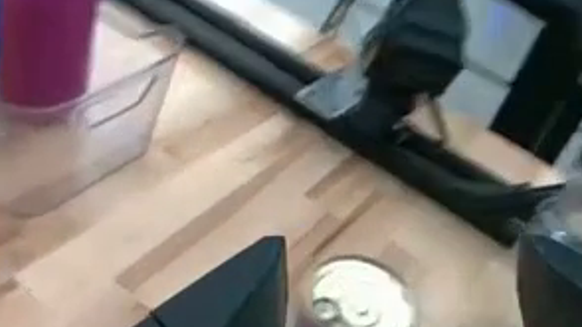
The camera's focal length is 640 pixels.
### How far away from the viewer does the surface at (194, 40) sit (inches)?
Approximately 28.5in.

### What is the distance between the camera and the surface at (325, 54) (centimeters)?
Approximately 76.9cm.

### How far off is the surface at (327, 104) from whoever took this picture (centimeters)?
Approximately 67.4cm.

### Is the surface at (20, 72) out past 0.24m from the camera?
Yes.

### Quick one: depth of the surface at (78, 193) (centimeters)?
Approximately 51.7cm.

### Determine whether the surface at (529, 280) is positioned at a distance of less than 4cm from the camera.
No.

